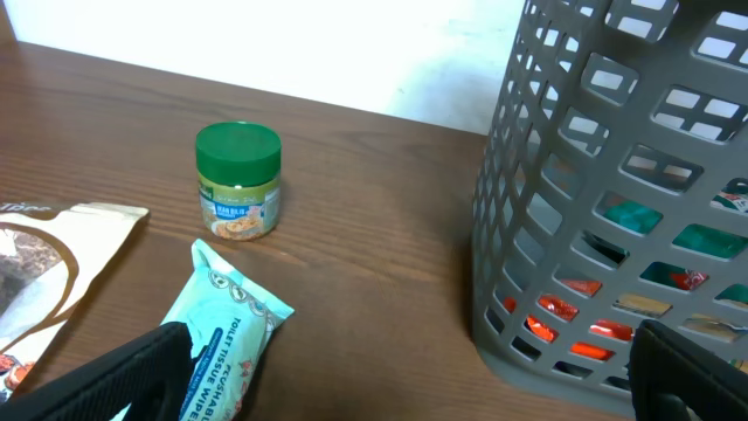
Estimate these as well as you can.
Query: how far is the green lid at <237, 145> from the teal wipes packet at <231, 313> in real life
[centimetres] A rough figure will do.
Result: I'd say 14 centimeters.
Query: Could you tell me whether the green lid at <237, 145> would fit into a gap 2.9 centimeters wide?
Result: No.
